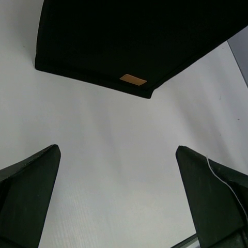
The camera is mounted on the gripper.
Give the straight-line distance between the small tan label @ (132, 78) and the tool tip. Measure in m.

0.286 m

